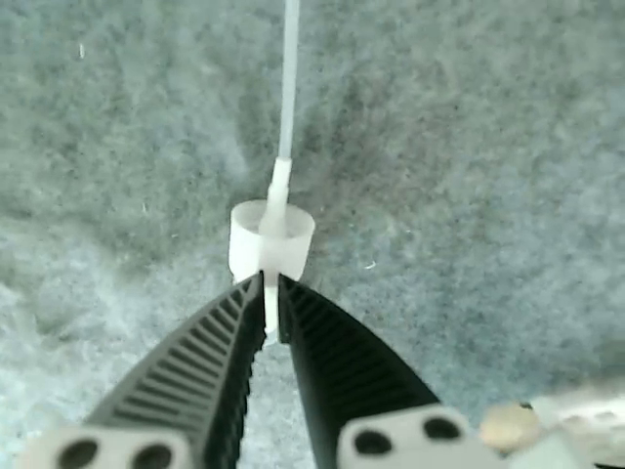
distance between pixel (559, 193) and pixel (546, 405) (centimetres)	7.3
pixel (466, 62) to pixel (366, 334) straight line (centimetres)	7.2
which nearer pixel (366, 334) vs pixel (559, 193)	pixel (366, 334)
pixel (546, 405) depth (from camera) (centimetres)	14.9
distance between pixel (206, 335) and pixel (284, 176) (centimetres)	4.8
